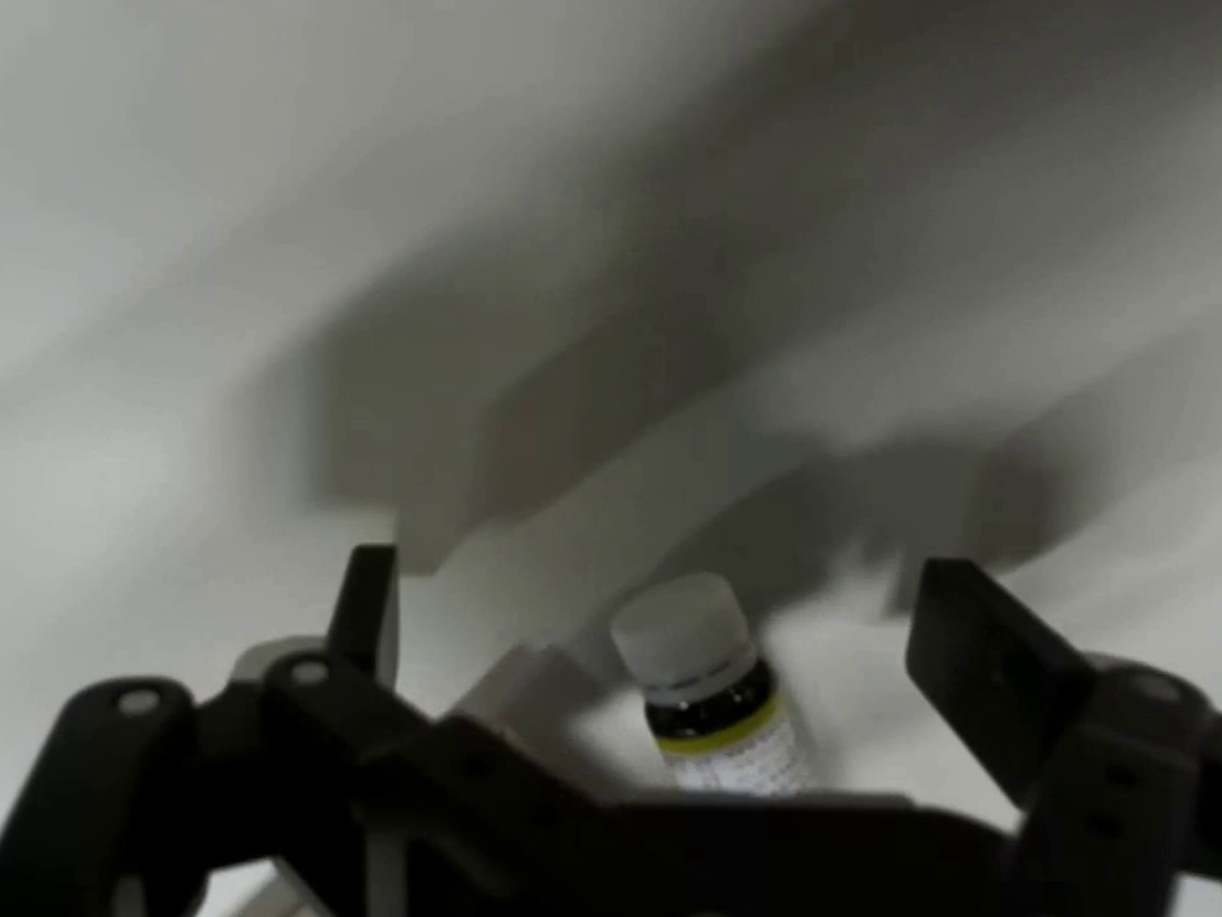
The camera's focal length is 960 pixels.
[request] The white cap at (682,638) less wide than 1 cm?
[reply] no
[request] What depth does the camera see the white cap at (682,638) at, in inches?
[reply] Its depth is about 6.2 in.
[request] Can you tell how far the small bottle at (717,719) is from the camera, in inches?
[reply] It's 6.1 in away.
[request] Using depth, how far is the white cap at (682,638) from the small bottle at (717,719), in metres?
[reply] Just about 0.014 m.
